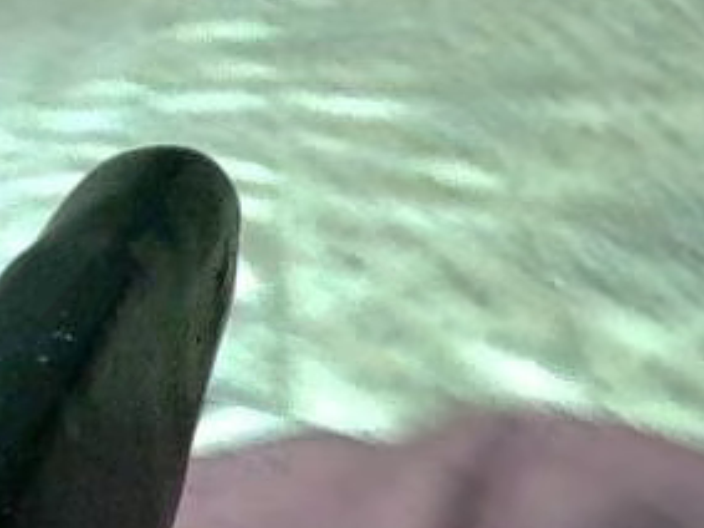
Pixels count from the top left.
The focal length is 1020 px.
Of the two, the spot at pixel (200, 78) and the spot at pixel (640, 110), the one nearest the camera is the spot at pixel (640, 110).
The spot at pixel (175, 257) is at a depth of 87 mm.
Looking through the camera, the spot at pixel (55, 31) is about 832 mm away.
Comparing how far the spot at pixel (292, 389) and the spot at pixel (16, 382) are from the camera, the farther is the spot at pixel (292, 389).
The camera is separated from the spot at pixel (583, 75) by 386 mm.
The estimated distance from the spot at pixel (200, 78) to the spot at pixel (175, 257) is 525 mm.
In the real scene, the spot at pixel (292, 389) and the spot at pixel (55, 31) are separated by 589 mm, point to point.
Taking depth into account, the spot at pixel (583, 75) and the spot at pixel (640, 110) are 44 mm apart.
